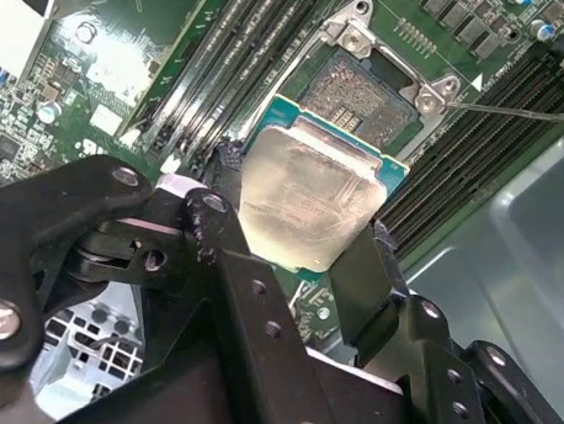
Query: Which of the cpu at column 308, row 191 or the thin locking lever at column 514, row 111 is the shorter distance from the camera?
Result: cpu
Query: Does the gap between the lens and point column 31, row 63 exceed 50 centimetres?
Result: Nope
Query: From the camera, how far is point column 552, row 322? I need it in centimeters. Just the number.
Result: 19.7
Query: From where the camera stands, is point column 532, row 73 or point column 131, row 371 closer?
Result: point column 532, row 73
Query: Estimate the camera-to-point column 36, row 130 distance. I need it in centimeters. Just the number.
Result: 24.7
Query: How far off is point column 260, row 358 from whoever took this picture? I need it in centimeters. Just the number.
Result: 7.0
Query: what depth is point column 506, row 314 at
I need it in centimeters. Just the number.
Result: 21.7
